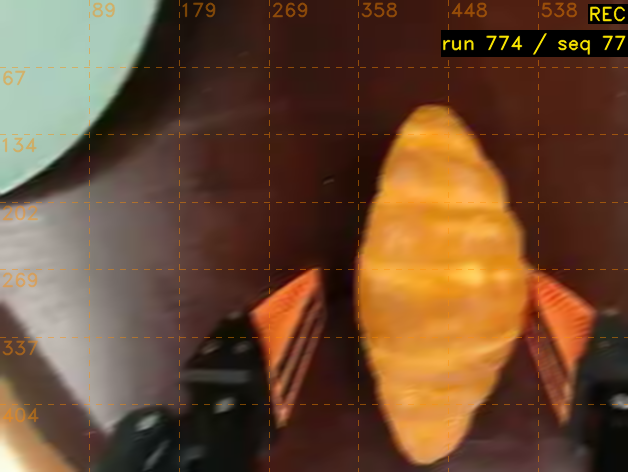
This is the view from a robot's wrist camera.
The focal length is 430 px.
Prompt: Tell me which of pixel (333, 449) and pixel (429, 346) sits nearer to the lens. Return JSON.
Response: {"result": "pixel (429, 346)"}

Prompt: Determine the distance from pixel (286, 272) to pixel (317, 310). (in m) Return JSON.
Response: {"result_m": 0.022}

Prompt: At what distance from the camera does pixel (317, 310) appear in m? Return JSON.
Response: {"result_m": 0.198}

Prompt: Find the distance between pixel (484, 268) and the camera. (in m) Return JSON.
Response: {"result_m": 0.141}

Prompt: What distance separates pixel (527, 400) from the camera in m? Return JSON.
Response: {"result_m": 0.185}

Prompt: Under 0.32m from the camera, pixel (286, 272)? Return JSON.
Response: {"result": true}

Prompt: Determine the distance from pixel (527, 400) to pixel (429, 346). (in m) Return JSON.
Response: {"result_m": 0.078}

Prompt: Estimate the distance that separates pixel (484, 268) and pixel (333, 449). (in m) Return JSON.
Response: {"result_m": 0.123}

